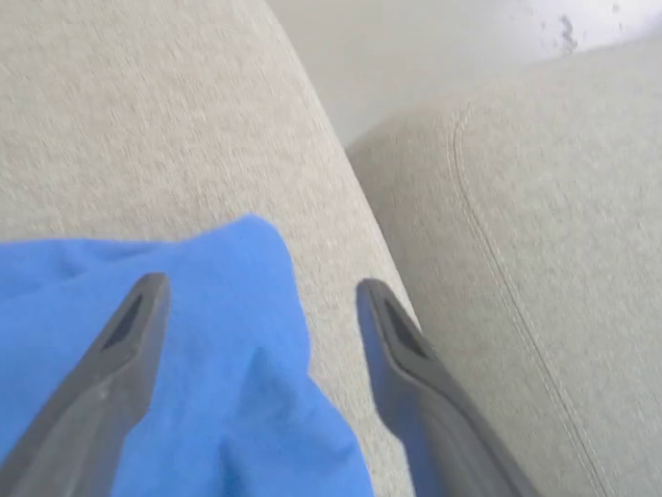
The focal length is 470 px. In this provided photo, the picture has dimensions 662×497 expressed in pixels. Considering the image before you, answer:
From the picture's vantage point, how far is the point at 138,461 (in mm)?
165

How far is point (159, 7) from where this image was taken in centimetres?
27.5

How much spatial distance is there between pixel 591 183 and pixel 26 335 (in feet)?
1.122

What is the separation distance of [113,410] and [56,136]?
0.196 metres

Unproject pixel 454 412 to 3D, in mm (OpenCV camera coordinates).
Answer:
(19, 26, 79)

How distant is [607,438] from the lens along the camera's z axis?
0.288m

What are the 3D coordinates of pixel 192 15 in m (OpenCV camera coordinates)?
(-0.085, -0.146, 0.284)

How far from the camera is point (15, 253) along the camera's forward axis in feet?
0.607

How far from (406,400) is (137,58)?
0.248 m

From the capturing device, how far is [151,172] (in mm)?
233

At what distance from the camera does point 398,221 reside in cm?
33.7

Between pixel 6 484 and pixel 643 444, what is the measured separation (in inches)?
12.83

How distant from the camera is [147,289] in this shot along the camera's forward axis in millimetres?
94

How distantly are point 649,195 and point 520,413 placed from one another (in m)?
0.173

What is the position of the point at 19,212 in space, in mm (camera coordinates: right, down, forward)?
(-143, -17, 198)

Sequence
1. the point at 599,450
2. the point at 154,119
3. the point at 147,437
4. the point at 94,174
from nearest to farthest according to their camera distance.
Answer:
the point at 147,437
the point at 94,174
the point at 154,119
the point at 599,450

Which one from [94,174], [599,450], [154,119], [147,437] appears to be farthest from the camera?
[599,450]

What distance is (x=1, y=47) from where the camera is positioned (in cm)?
22.2

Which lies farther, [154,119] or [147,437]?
[154,119]

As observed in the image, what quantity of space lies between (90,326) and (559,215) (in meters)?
0.286

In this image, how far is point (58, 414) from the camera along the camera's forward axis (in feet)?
0.210

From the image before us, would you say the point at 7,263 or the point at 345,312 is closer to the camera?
the point at 7,263

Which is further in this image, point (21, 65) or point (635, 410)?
point (635, 410)
